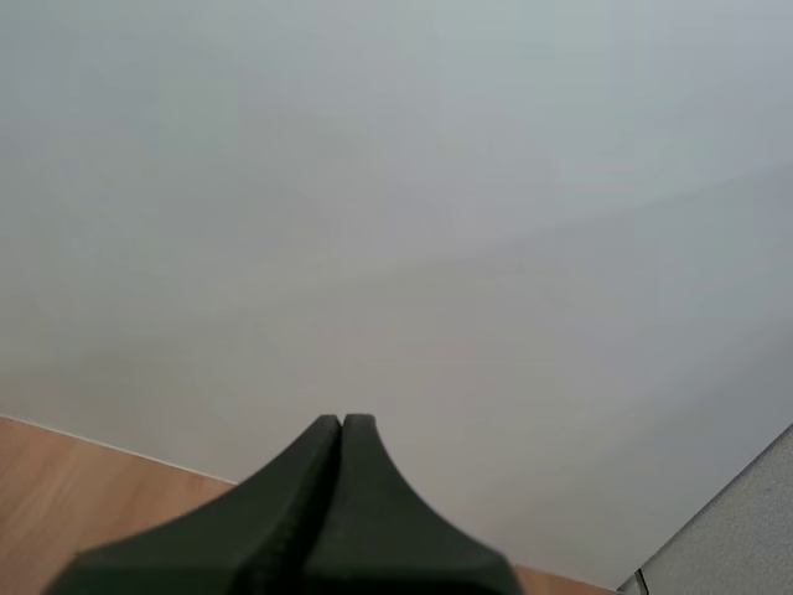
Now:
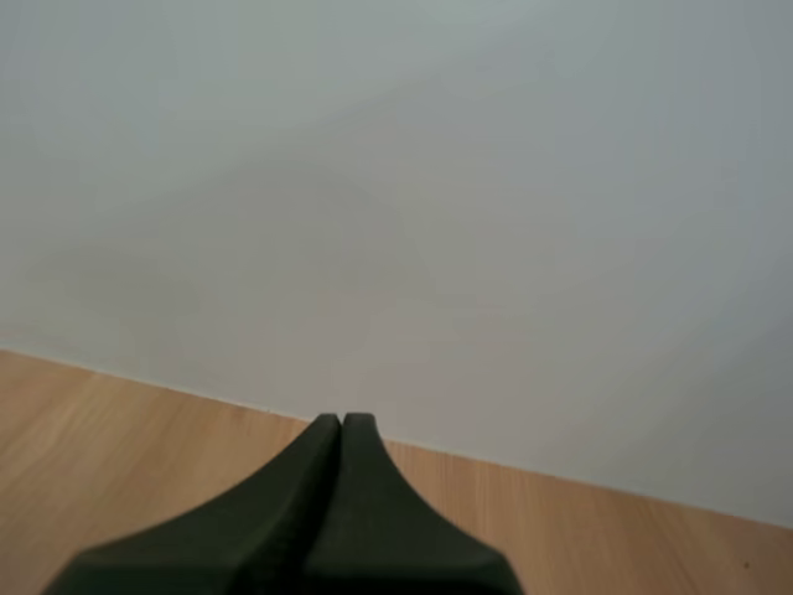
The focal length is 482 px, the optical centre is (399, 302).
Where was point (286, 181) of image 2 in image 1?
[241, 336]
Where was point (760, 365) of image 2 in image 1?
[588, 483]
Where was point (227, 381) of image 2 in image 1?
[187, 456]
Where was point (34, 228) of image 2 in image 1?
[39, 341]
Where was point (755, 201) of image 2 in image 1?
[581, 384]
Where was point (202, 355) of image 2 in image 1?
[168, 437]
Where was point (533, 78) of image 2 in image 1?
[424, 296]
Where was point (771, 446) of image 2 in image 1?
[597, 535]
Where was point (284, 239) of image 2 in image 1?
[237, 371]
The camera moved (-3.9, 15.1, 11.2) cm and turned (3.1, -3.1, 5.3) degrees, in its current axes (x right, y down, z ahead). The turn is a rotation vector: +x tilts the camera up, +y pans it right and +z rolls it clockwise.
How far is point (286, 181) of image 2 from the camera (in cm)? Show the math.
Match in image 1: (241, 336)
Lens distortion: small
With the camera's turn undone = (241, 336) rotated by (-3.1, 3.1, -5.3) degrees = (273, 375)
Parallax in y = 375 − 181 = 194 px
Pixels from centre = 375 − 302 = 73 px
Depth = (focal length × move down − pixels from centre × move ahead) / parallax = (482 × 15.1 − 73 × 11.2) / 194 = (7278.2 − 817.6) / 194 = 6460.6 / 194 = 33.3 cm
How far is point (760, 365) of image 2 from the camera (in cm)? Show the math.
Match in image 1: (588, 483)
Lens distortion: small
With the camera's turn undone = (588, 483) rotated by (-3.1, 3.1, -5.3) degrees = (641, 498)
Parallax in y = 498 − 365 = 133 px
Pixels from centre = 498 − 302 = 196 px
Depth = (focal length × move down − pixels from centre × move ahead) / parallax = (482 × 15.1 − 196 × 11.2) / 133 = (7278.2 − 2195.2) / 133 = 5083 / 133 = 38.2 cm
